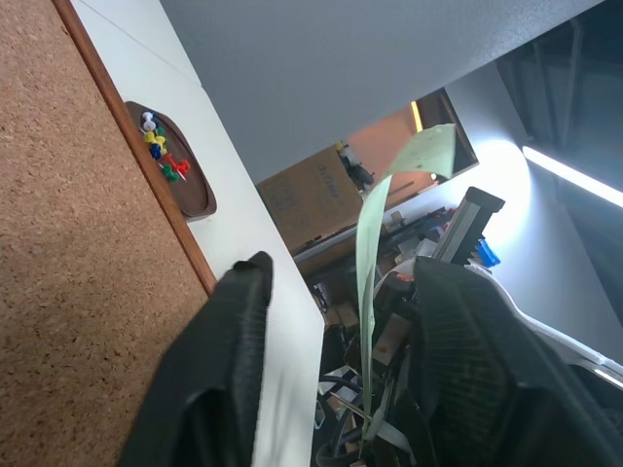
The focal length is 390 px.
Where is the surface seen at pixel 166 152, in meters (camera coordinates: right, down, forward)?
(-0.109, -0.064, 0.286)

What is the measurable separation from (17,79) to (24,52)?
0.024m

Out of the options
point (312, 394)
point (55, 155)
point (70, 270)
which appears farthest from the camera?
point (312, 394)

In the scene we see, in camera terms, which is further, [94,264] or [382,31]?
[382,31]

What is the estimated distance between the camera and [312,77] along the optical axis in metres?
0.721

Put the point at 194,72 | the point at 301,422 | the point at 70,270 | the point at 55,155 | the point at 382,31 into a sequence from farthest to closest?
the point at 382,31
the point at 194,72
the point at 301,422
the point at 55,155
the point at 70,270

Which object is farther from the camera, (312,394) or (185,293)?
(312,394)

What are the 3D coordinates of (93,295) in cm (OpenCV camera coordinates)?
(-8.1, 2.2, 14.1)

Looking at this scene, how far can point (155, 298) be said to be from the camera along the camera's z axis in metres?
0.177

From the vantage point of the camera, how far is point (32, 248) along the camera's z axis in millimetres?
125

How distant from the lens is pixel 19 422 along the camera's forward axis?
0.098m

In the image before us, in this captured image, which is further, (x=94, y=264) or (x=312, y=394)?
(x=312, y=394)

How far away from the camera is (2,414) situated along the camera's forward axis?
0.095 meters

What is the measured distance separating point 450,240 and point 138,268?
0.136 metres

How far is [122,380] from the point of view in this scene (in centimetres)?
13.4

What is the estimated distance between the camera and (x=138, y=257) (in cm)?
18.0

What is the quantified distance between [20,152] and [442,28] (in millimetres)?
770

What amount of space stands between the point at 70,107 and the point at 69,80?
23mm

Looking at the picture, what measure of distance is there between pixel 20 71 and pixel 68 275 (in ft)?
0.323

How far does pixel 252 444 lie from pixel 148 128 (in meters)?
0.247

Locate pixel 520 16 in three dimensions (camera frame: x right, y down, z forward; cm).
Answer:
(40.1, -42.7, 72.2)

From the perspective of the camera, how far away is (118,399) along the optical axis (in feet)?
0.425

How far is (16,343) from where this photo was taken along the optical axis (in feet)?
0.347
